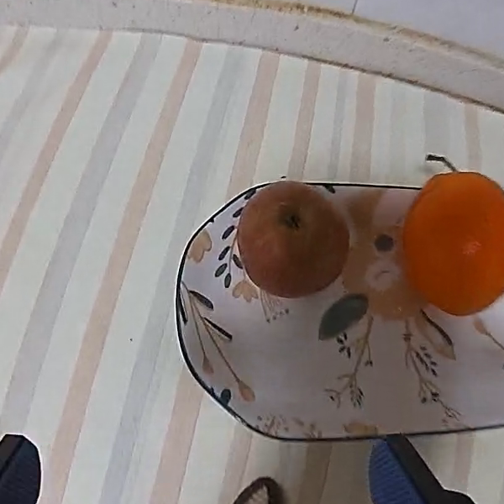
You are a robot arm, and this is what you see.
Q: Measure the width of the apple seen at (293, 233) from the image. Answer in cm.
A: 6.2
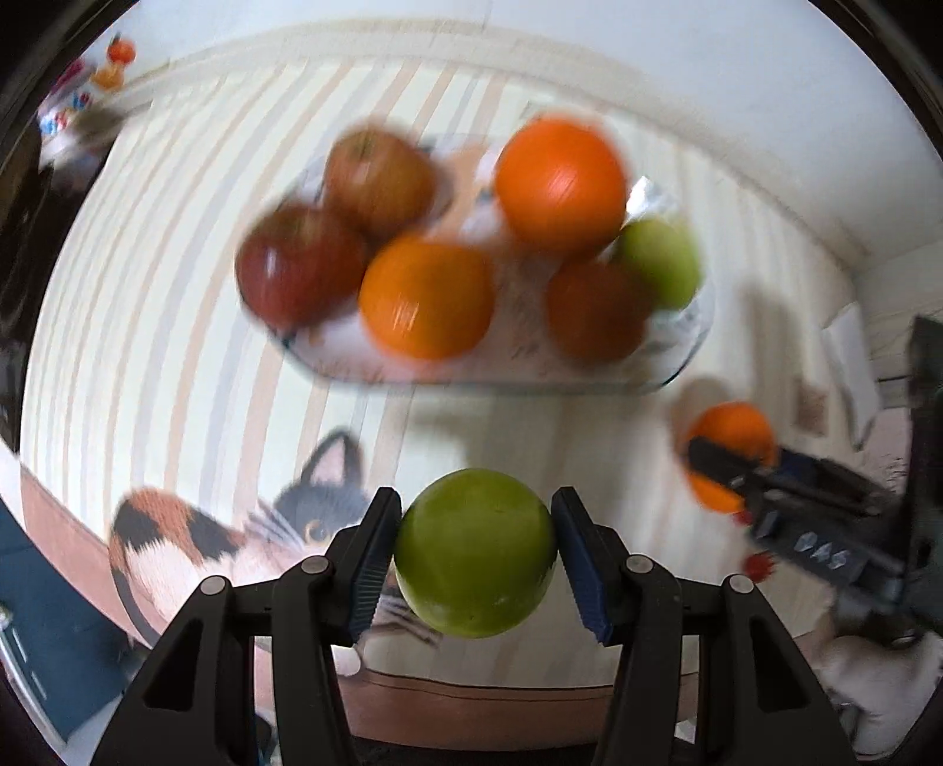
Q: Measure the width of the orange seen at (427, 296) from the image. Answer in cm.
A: 6.1
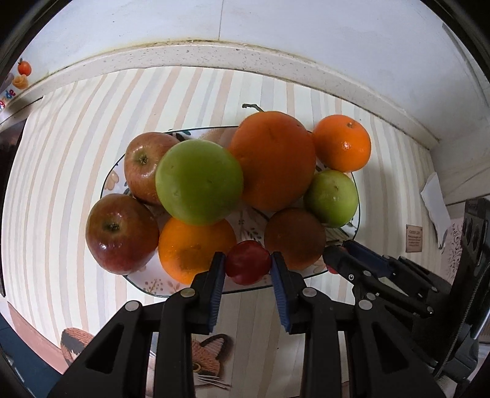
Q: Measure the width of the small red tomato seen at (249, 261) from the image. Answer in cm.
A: 2.9
